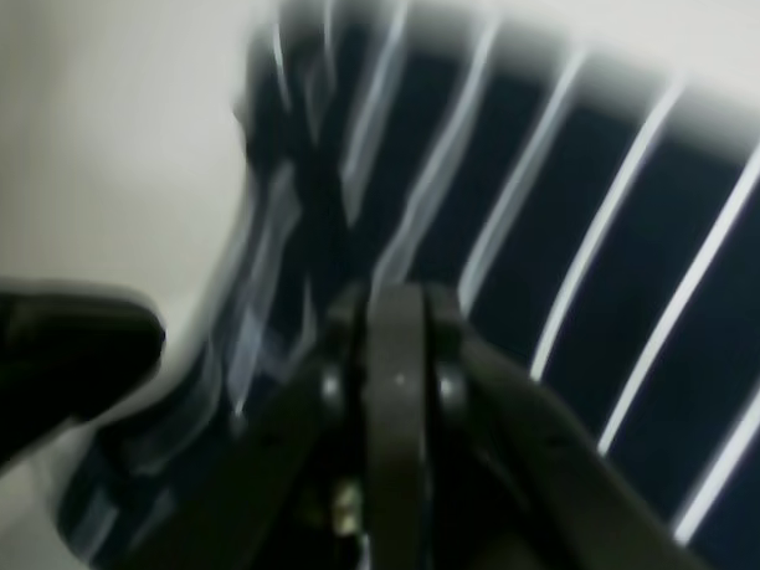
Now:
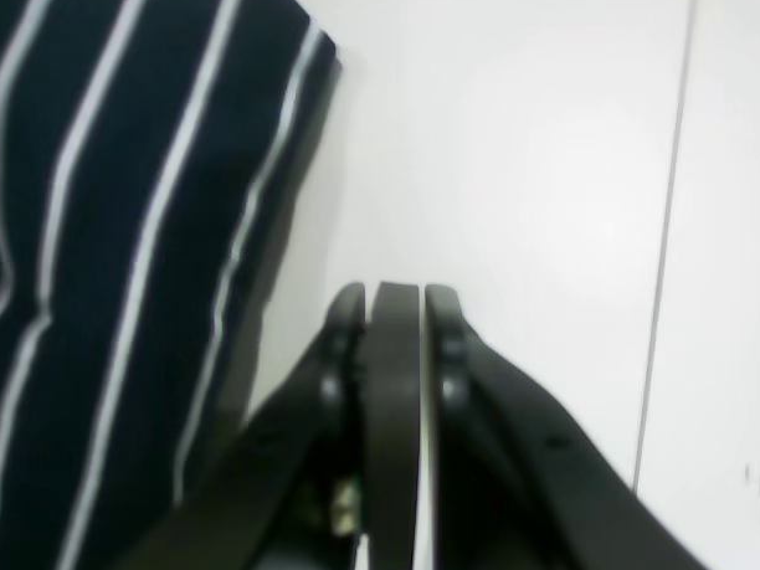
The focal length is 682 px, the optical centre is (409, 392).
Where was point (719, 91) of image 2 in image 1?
out of view
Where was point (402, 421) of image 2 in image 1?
moved
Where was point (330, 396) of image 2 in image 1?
on the gripper
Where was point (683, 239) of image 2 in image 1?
out of view
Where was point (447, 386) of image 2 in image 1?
on the gripper
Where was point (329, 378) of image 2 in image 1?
on the gripper
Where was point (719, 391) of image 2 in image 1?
out of view
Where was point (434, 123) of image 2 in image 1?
out of view
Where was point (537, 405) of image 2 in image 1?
on the gripper
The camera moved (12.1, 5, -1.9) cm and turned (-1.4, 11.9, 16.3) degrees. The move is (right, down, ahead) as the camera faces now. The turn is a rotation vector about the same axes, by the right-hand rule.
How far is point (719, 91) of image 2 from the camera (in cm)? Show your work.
Same point in image 1: out of view, so can't triangulate
Estimated depth ≈ 20.2 cm
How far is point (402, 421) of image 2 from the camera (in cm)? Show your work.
Same point in image 1: it moved, so can't triangulate
Estimated depth ≈ 9.2 cm
